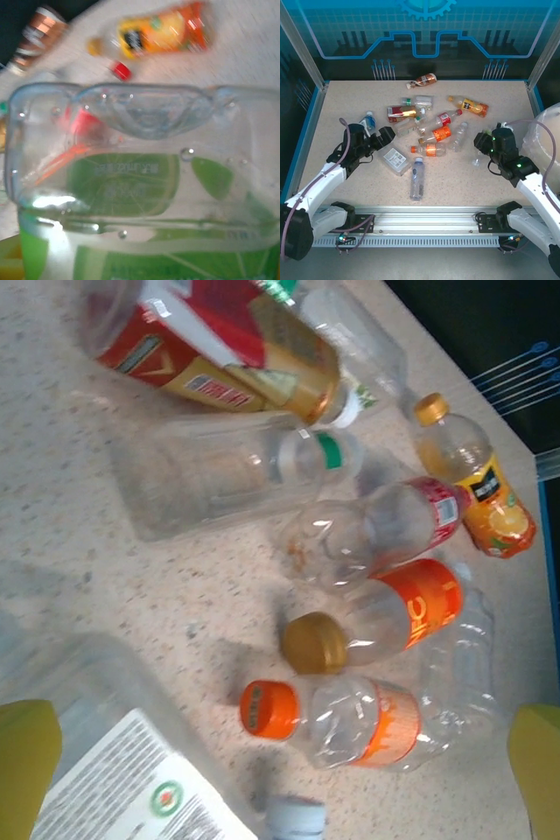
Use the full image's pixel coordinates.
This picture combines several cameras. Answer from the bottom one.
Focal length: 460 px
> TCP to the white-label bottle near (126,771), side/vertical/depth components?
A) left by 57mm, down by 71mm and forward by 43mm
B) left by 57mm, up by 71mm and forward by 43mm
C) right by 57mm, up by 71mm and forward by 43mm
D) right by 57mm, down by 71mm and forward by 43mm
A) left by 57mm, down by 71mm and forward by 43mm
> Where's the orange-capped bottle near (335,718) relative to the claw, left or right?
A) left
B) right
B) right
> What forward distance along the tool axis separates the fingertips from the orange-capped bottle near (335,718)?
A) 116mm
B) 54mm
A) 116mm
